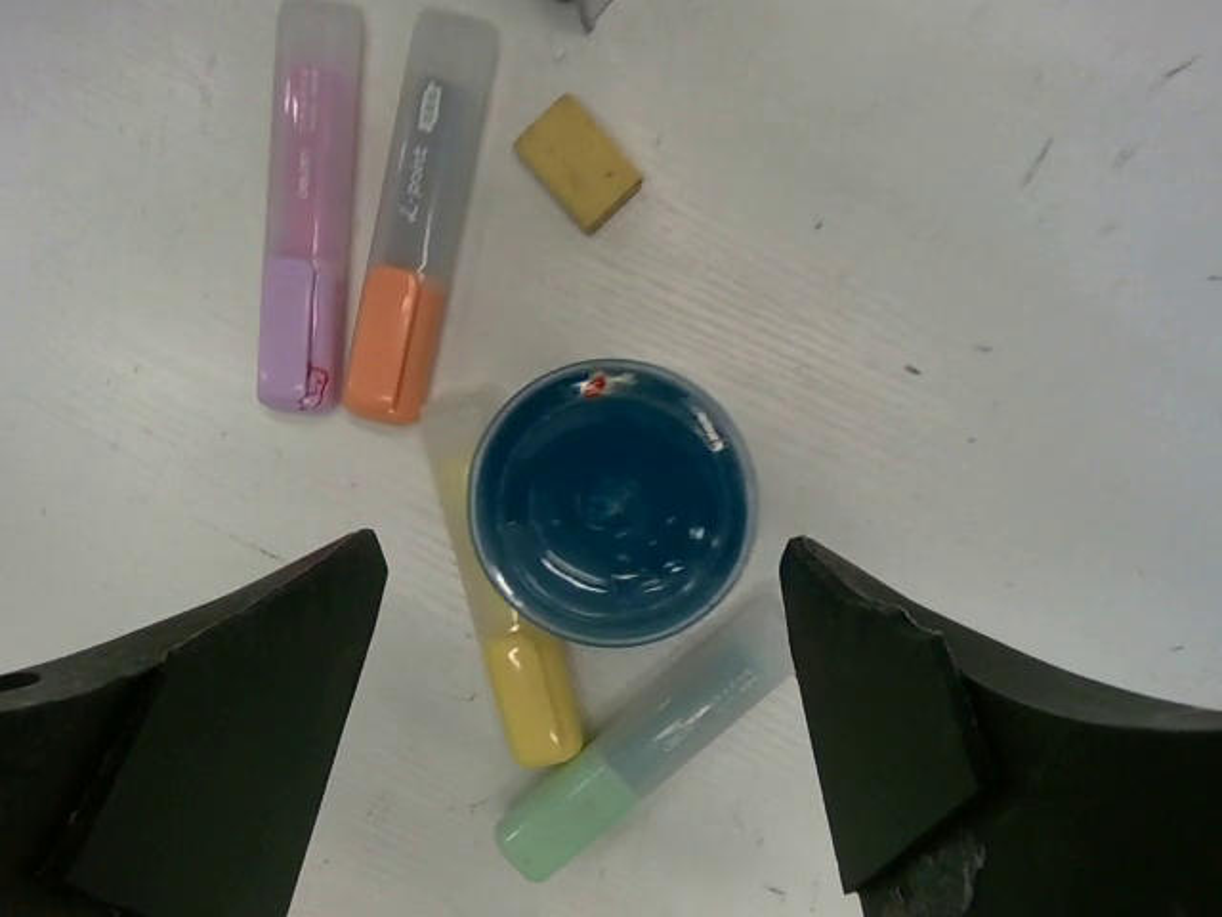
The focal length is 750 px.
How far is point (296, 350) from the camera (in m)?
0.216
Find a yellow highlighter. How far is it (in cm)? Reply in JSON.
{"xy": [524, 658], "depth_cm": 22.5}
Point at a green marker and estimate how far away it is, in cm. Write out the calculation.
Pixel: (697, 698)
Edge pixels: (625, 710), (676, 769)
Size in the image = √((676 − 625)² + (769 − 710)²) = 78 px
True size ≈ 2.3 cm
Distance = focal length × true size ÷ size in the image = 750 × 2.3 ÷ 78 = 22.1 cm
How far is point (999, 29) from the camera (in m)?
0.211
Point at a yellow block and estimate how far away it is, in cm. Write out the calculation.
Pixel: (569, 153)
Edge pixels: (539, 118), (618, 207)
Size in the image = √((618 − 539)² + (207 − 118)²) = 119 px
True size ≈ 3.3 cm
Distance = focal length × true size ÷ size in the image = 750 × 3.3 ÷ 119 = 20.8 cm
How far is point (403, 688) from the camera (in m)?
0.245
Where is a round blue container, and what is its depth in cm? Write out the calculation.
Pixel: (613, 482)
Edge pixels: (470, 502), (755, 502)
Size in the image = 755 − 470 = 285 px
True size ≈ 6.4 cm
Distance = focal length × true size ÷ size in the image = 750 × 6.4 ÷ 285 = 16.8 cm
